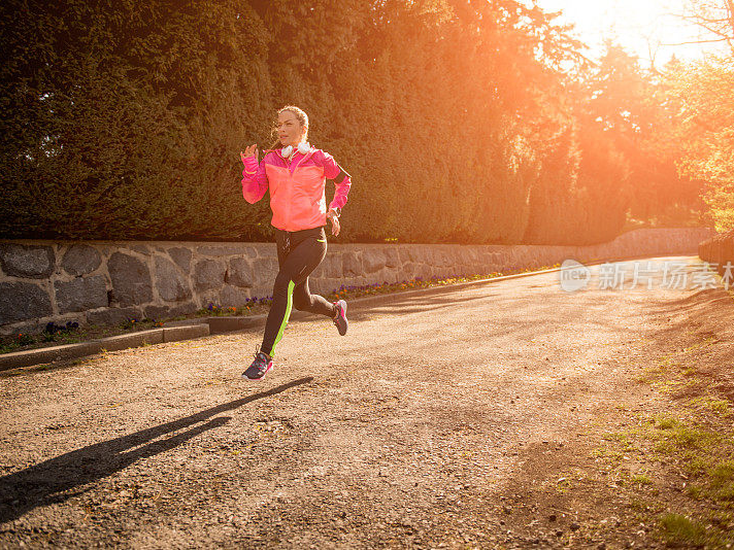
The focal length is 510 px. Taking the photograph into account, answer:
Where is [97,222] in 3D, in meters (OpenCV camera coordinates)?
(-3.41, -0.66, 6.47)

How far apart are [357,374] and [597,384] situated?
6.62ft

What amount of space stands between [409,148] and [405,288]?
3.74m

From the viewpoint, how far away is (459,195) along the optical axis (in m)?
15.1

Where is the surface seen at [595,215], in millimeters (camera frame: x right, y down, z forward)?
(12989, -3370, 28529)

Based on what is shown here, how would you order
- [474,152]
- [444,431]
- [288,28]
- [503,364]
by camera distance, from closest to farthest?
1. [444,431]
2. [503,364]
3. [288,28]
4. [474,152]

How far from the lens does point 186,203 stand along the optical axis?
24.3ft

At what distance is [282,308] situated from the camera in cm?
427

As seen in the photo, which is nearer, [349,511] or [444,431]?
[349,511]

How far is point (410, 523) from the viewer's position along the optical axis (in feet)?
7.06

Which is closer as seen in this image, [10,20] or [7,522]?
[7,522]

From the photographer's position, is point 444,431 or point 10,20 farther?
point 10,20

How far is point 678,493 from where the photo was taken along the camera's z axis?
232cm

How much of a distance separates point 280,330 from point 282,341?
1954mm

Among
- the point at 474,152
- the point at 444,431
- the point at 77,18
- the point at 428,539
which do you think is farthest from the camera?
the point at 474,152

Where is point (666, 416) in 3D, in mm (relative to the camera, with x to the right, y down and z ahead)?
(1974, 934, 3298)

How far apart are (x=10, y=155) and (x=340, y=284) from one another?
6191 millimetres

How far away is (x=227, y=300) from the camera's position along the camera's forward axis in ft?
26.9

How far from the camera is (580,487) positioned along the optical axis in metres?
2.44

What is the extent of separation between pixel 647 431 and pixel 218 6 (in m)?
7.68

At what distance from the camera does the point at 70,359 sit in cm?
527

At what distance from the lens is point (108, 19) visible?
633cm

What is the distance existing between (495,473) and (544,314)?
17.8ft
